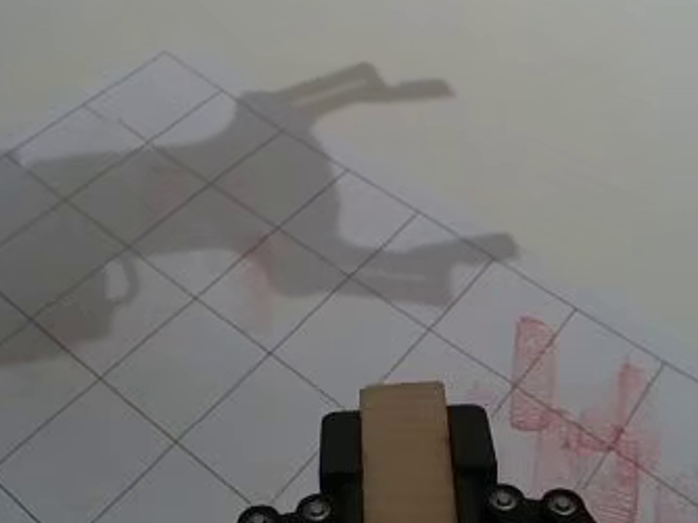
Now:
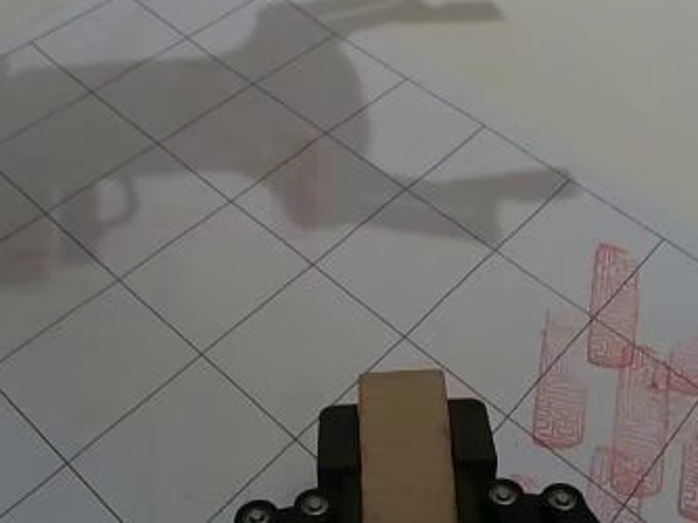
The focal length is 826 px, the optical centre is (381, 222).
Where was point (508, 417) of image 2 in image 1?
hidden
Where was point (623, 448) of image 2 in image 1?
hidden
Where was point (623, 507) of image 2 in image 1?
out of view
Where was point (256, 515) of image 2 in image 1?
on the gripper
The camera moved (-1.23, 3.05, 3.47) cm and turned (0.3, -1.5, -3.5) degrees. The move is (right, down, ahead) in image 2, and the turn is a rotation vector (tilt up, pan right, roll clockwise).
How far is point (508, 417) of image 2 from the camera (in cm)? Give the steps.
Match in image 1: hidden, so can't triangulate
Depth ≈ 21.7 cm
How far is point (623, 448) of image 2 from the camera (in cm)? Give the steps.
Match in image 1: hidden, so can't triangulate
Depth ≈ 21.2 cm
